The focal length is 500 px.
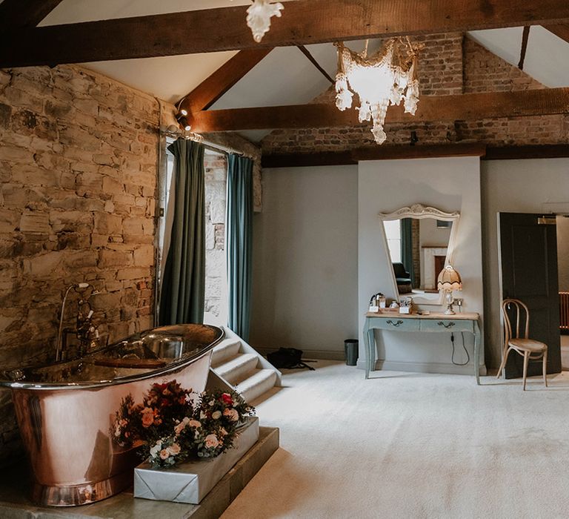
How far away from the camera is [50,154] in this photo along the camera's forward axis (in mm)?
3742

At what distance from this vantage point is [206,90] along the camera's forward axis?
5434 millimetres

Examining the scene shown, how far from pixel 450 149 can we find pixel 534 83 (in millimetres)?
1501

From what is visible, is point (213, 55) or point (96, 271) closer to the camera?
point (96, 271)

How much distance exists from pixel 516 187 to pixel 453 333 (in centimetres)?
211

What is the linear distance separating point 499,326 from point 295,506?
14.8ft

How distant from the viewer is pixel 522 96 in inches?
182

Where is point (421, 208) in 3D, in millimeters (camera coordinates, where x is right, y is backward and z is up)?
(1756, -6355, 649)

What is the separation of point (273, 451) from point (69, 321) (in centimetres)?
187

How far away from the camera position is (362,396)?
5230 millimetres

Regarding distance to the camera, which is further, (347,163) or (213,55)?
(347,163)

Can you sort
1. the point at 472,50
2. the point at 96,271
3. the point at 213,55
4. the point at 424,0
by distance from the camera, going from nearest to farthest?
the point at 424,0
the point at 96,271
the point at 213,55
the point at 472,50

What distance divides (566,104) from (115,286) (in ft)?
14.4

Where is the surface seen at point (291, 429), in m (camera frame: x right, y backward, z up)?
(0.06, -4.24, -1.45)

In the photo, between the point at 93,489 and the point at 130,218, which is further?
the point at 130,218

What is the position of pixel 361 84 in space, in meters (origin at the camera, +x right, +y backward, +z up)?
(0.53, -3.39, 1.20)

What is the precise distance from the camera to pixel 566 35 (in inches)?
176

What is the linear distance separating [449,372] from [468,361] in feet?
0.90

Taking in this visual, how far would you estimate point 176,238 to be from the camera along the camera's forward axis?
5.07 metres

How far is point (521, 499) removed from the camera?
9.79ft

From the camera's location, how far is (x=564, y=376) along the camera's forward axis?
6082 millimetres

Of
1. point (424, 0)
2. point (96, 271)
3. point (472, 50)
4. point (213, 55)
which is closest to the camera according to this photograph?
point (424, 0)

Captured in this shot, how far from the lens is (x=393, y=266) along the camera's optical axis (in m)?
6.50
